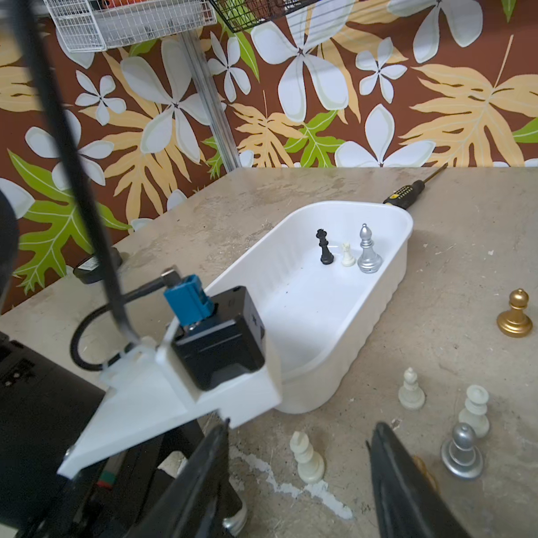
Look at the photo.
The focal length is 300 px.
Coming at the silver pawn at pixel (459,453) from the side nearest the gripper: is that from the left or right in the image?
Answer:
left
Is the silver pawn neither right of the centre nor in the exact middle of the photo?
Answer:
no
